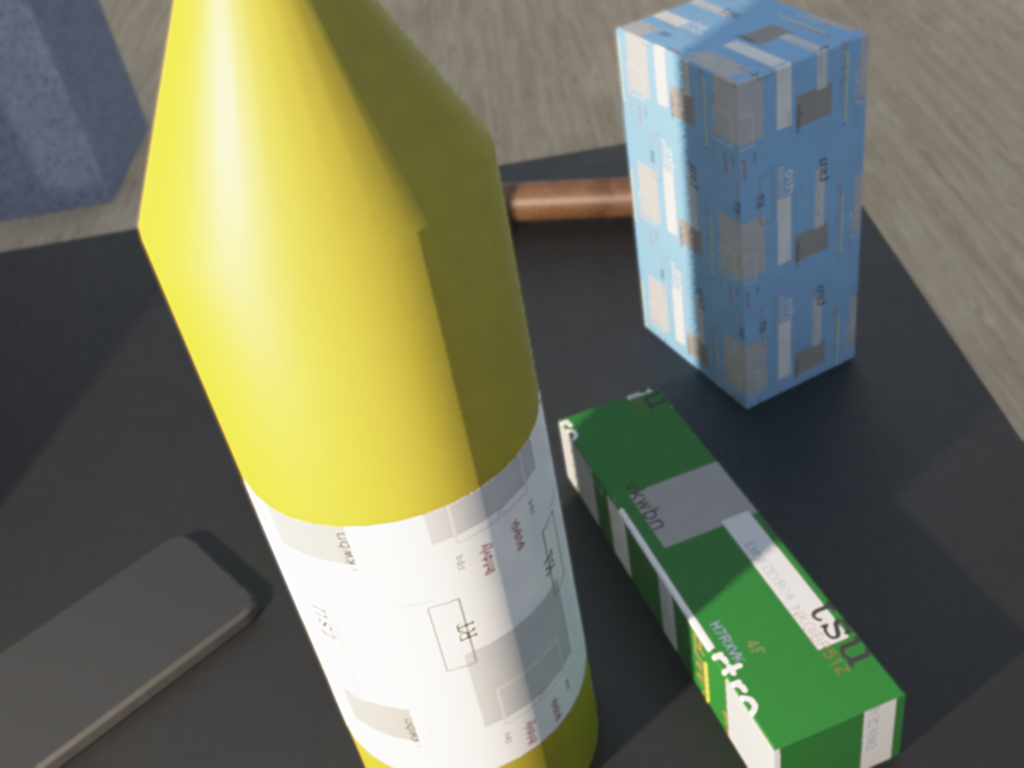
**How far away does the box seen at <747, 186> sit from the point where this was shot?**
17.7in

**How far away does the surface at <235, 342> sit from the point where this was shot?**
9.7in

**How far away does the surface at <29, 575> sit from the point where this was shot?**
20.1in

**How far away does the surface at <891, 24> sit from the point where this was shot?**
92.3in

